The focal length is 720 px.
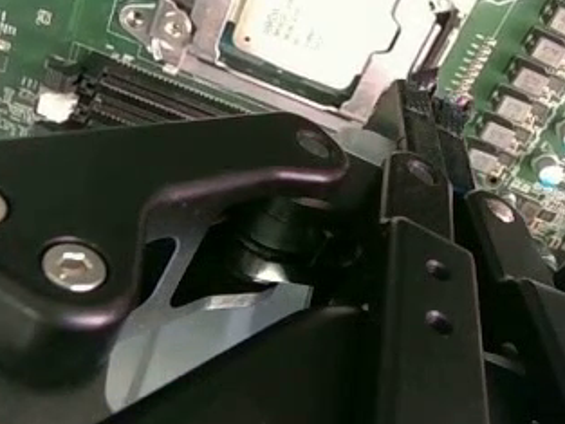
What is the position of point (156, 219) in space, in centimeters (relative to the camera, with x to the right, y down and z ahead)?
(-1.5, 0.1, 9.0)

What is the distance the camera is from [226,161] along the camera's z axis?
100 millimetres

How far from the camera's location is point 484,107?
0.221m

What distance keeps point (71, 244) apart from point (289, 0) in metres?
0.139

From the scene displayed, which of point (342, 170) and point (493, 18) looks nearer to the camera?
point (342, 170)

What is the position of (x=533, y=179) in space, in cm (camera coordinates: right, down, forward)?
(8.5, -1.1, 23.5)

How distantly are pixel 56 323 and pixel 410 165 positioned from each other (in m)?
0.070

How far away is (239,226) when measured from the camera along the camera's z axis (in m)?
0.111

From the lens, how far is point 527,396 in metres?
0.089

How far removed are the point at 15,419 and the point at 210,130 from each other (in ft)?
0.158

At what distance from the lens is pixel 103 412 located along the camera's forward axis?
0.249ft

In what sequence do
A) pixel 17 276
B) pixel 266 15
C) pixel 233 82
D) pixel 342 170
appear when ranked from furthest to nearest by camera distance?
pixel 233 82
pixel 266 15
pixel 342 170
pixel 17 276

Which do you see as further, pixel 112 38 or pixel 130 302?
pixel 112 38

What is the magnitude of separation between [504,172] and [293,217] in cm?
14.4

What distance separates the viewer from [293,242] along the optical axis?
0.113 meters

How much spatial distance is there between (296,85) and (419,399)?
16.1 centimetres

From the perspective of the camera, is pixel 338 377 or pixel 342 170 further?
pixel 342 170

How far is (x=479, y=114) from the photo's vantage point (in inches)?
8.77

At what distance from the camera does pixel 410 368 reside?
75 mm

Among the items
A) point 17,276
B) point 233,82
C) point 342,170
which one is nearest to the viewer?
point 17,276

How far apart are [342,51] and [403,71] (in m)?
0.020

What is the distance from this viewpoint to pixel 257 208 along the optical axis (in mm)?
109

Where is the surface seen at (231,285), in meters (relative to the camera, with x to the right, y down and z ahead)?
(-0.008, 0.011, 0.113)
